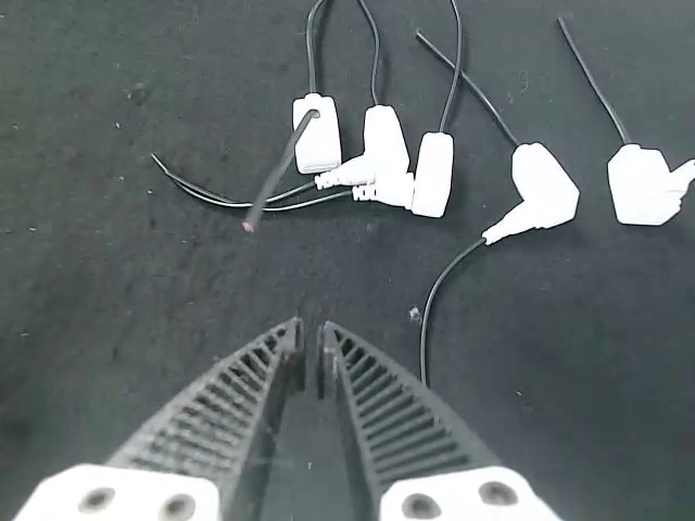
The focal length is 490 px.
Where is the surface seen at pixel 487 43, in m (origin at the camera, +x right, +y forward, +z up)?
(0.103, 0.349, 0.147)

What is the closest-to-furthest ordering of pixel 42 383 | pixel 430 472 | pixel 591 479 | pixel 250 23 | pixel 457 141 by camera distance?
pixel 430 472 < pixel 591 479 < pixel 42 383 < pixel 457 141 < pixel 250 23

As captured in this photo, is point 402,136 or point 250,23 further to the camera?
point 250,23

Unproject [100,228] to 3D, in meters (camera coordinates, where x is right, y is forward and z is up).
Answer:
(-0.149, 0.306, 0.015)

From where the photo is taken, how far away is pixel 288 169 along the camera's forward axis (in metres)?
0.32

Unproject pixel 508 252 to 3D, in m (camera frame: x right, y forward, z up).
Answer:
(0.100, 0.296, 0.000)

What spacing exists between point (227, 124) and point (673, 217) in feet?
0.94

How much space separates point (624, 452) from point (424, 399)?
0.22 m

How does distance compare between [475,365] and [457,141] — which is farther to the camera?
[457,141]

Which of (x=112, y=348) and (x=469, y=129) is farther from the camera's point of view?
(x=469, y=129)

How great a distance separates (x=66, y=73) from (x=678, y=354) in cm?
42.5

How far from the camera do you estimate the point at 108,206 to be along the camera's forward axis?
0.31 metres

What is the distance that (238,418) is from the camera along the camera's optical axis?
0.302 feet

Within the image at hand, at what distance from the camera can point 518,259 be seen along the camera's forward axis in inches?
11.57

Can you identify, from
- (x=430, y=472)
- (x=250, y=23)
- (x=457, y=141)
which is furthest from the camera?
(x=250, y=23)

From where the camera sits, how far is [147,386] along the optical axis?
273 mm

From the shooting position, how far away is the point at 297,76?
0.34 metres

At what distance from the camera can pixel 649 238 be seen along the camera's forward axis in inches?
11.61

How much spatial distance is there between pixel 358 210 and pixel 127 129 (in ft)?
0.54

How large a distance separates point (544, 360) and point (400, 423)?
0.683 ft

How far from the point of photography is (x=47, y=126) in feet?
1.09

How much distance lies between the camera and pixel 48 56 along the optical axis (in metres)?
0.35

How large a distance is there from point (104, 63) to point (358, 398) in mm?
343
